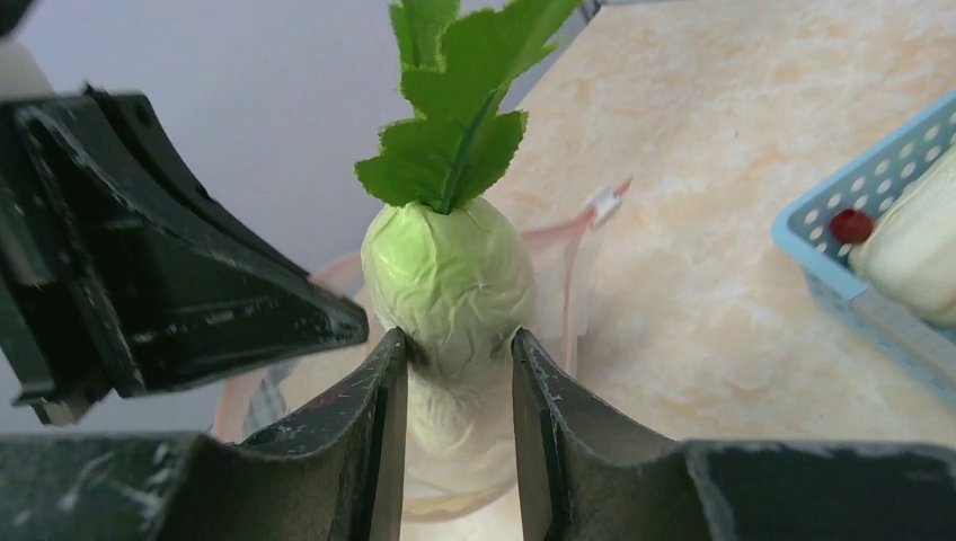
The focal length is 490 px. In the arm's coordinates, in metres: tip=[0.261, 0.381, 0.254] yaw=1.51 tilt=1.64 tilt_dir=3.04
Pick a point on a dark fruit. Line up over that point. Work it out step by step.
Dark fruit: pixel (851, 224)
Going straight down, the gripper lands at: (465, 341)
Error right in the image ≈ 0.151 m
Error up in the image ≈ 0.122 m
Image right, in the arm's axes = (cos(yaw), sin(yaw)) = (cos(1.51), sin(1.51)) = (0.061, 0.998)
Image up, in the arm's axes = (-sin(yaw), cos(yaw)) = (-0.998, 0.061)
Move = error right × image right + error up × image up = 0.151 × (0.061, 0.998) + 0.122 × (-0.998, 0.061) = (-0.113, 0.158) m
Goal = tip + move = (0.261, 0.381) + (-0.113, 0.158) = (0.148, 0.539) m
Length of the move = √((-0.113)² + 0.158²) = 0.194 m
Lined up already (within 0.02 m)? 0.194 ≥ 0.02, so no
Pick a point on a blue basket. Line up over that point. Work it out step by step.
Blue basket: pixel (865, 186)
Going straight down, the gripper lands at: (465, 341)
Error right in the image ≈ 0.167 m
Error up in the image ≈ 0.140 m
Image right, in the arm's axes = (cos(yaw), sin(yaw)) = (cos(1.51), sin(1.51)) = (0.061, 0.998)
Image up, in the arm's axes = (-sin(yaw), cos(yaw)) = (-0.998, 0.061)
Move = error right × image right + error up × image up = 0.167 × (0.061, 0.998) + 0.140 × (-0.998, 0.061) = (-0.130, 0.175) m
Goal = tip + move = (0.261, 0.381) + (-0.130, 0.175) = (0.131, 0.556) m
Length of the move = √((-0.130)² + 0.175²) = 0.218 m
Lined up already (within 0.02 m)? 0.218 ≥ 0.02, so no
